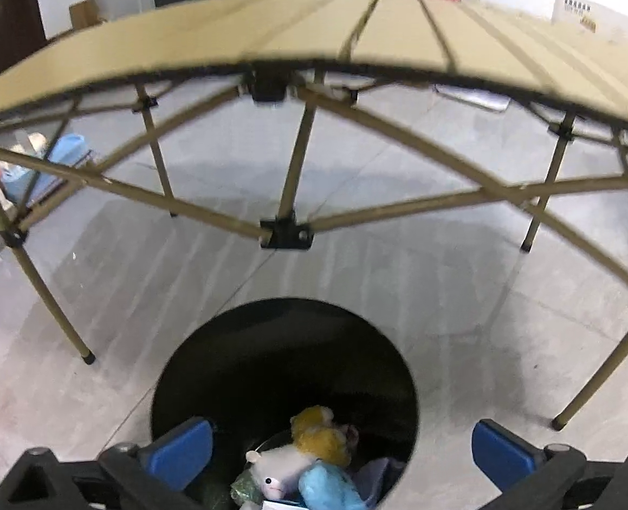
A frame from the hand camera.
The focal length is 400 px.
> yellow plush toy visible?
Yes
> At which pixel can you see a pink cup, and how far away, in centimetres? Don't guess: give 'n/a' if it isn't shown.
n/a
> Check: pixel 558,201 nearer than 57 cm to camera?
No
